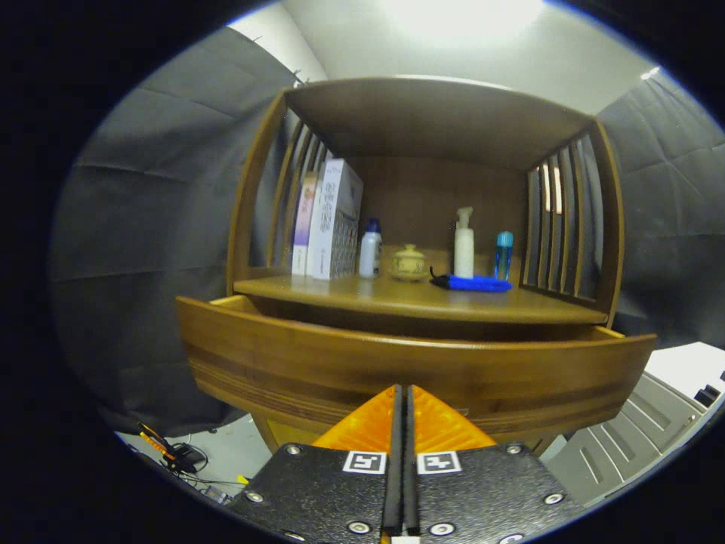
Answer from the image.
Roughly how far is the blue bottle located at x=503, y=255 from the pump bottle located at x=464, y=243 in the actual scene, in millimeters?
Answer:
As the crow flies, the blue bottle located at x=503, y=255 to the pump bottle located at x=464, y=243 is 94 mm.
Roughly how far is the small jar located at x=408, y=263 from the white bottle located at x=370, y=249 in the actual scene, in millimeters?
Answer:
As the crow flies, the small jar located at x=408, y=263 to the white bottle located at x=370, y=249 is 83 mm.
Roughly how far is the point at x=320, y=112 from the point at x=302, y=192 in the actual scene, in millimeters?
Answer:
As the crow flies, the point at x=320, y=112 to the point at x=302, y=192 is 196 mm.
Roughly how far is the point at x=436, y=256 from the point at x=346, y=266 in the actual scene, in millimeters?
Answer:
As the crow flies, the point at x=436, y=256 to the point at x=346, y=266 is 230 mm.
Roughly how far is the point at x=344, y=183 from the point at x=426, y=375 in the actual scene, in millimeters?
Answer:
As the crow flies, the point at x=344, y=183 to the point at x=426, y=375 is 414 mm.
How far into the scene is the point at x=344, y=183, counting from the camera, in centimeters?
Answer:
The point at x=344, y=183 lies at roughly 44.3 cm from the camera.
